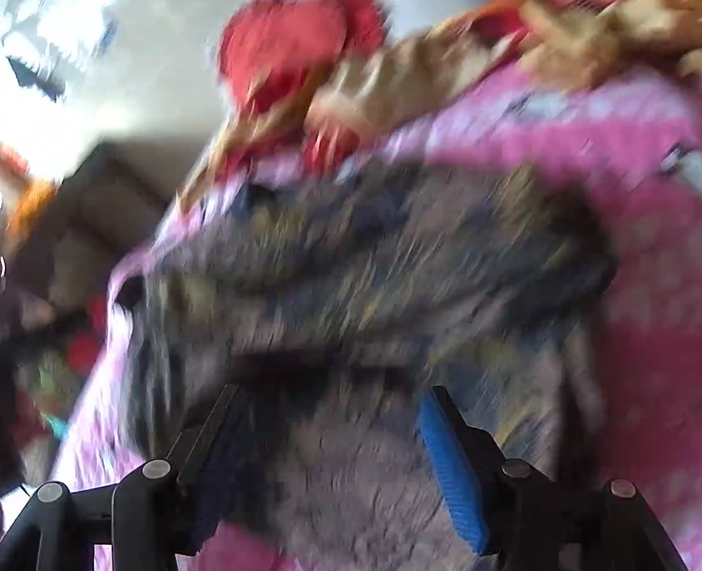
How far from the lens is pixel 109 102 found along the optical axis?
1299 millimetres

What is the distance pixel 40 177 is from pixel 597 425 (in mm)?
1986

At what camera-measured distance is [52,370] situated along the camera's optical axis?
63.41 inches

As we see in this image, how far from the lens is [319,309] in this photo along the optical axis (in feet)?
0.846

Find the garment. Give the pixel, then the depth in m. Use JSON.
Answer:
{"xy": [374, 279], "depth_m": 0.235}

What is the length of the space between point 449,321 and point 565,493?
0.447 feet

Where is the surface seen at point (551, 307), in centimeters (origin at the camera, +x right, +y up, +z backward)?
(9.2, -1.0, -15.8)

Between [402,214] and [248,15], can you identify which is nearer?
[402,214]

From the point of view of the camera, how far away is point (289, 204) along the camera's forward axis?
321 mm

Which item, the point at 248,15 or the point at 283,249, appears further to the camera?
the point at 248,15

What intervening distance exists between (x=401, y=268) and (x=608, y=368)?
0.422ft

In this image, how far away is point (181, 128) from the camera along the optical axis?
1424 millimetres

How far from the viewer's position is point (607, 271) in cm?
14.2

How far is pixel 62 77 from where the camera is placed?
3.807ft

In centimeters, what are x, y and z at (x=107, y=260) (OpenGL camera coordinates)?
(-162.9, 17.8, -218.6)

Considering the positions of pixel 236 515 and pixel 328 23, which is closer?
pixel 236 515

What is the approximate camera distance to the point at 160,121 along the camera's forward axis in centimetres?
139.5

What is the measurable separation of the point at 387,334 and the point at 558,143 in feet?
0.547
